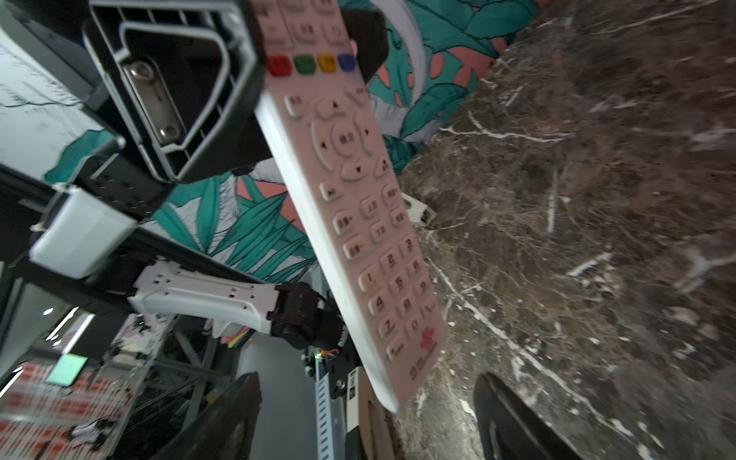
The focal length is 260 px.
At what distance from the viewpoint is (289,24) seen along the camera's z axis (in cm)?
8.6

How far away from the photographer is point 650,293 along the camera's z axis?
21.8 cm

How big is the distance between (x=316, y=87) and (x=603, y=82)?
0.432 m

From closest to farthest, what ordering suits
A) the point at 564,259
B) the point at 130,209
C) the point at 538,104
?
the point at 130,209, the point at 564,259, the point at 538,104

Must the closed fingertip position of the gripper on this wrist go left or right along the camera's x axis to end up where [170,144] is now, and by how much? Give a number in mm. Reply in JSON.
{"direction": "left", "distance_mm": 77}

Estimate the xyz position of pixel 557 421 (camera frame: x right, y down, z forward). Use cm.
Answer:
(16.8, 15.0, 22.5)

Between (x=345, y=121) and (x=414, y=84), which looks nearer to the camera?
(x=345, y=121)

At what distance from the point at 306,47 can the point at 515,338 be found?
31.0 centimetres

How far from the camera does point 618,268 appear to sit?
241 millimetres

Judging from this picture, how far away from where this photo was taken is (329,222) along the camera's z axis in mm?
94

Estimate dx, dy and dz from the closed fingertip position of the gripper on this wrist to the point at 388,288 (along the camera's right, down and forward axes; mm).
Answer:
(11, -31, 15)

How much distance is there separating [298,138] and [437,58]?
2.014 ft

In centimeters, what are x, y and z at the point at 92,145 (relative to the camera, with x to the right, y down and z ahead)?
(-56.0, -17.9, 53.0)

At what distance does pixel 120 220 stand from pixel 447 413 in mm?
388

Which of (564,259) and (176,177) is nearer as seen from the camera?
(176,177)

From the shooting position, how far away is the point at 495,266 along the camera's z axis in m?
0.334

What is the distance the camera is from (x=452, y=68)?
1.913 feet

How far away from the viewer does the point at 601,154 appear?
0.298 meters

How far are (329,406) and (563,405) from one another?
0.345 meters

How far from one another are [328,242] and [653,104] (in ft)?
1.318

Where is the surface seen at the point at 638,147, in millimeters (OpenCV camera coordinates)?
(290, -92, 274)

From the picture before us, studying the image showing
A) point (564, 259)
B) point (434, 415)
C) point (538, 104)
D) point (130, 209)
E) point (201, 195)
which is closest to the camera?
point (130, 209)

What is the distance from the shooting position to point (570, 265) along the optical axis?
10.65 inches

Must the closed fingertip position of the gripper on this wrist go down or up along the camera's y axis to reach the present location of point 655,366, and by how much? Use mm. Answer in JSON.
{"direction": "down", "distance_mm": 41}

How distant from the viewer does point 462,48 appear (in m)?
0.566

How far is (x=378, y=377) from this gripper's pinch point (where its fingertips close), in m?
0.017
